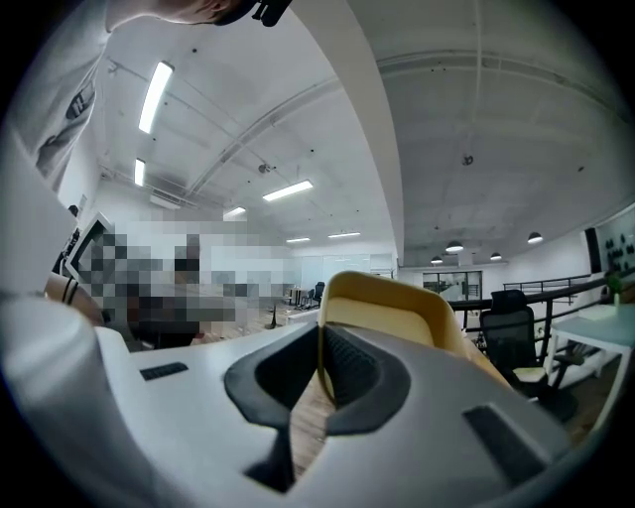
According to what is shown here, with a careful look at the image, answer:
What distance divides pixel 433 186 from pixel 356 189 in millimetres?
1936

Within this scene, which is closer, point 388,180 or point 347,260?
point 388,180

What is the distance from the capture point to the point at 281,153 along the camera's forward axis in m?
2.739

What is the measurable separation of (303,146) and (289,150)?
0.308 metres

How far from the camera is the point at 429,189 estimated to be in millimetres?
3057

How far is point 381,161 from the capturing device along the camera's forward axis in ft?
3.597

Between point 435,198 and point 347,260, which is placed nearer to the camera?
point 435,198

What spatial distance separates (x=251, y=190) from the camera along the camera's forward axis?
4.071 metres

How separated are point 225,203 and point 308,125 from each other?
13.526ft

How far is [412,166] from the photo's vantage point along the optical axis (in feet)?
8.336

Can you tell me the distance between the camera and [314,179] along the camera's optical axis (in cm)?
354.1

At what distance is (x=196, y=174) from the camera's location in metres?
2.859

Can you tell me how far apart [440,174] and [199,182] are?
234.68 inches

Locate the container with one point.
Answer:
[392,311]

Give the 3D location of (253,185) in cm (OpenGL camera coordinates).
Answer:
(-193.0, 180.5, -382.1)

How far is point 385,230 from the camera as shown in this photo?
18.661 feet

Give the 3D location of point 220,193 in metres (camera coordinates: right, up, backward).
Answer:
(-3.265, 1.774, -4.131)

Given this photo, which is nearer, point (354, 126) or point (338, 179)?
point (354, 126)
